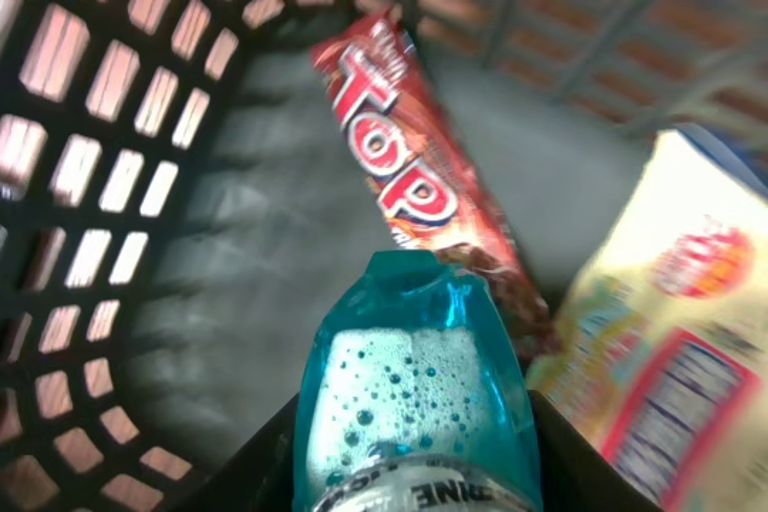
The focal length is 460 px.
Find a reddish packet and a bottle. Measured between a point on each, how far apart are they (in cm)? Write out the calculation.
Reddish packet: pixel (443, 214), depth ≈ 21.1 cm
Bottle: pixel (414, 438), depth ≈ 7.2 cm
Difference in the image plane ≈ 5.0 cm
Depth difference = 21.1 - 7.2 = 13.9 cm
Straight-line distance = √(difference in the image plane² + depth difference²) = √(5.0² + 13.9²) = 14.8 cm
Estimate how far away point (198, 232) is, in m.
0.232
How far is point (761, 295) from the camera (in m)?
0.183
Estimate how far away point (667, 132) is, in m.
0.186
